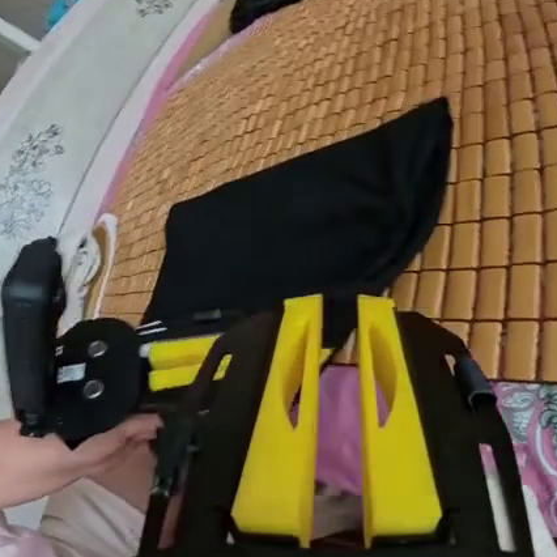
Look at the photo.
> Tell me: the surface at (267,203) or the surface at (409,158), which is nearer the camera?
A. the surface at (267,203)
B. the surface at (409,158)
B
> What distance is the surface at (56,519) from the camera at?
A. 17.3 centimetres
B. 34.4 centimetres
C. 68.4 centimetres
B
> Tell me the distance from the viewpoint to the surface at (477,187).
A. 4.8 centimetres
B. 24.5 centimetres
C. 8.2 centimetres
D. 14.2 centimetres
B
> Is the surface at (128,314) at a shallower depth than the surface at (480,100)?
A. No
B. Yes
A
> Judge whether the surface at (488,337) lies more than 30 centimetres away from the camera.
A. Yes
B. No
B
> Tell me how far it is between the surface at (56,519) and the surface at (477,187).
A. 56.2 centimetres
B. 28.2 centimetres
A
